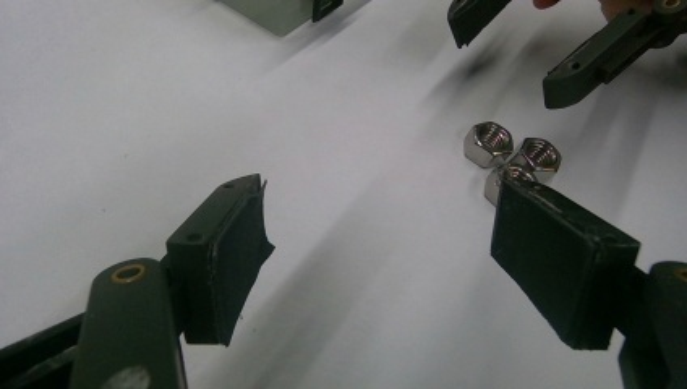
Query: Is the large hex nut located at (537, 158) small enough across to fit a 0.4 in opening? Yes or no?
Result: no
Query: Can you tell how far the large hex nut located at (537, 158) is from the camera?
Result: 6.8 in or so.
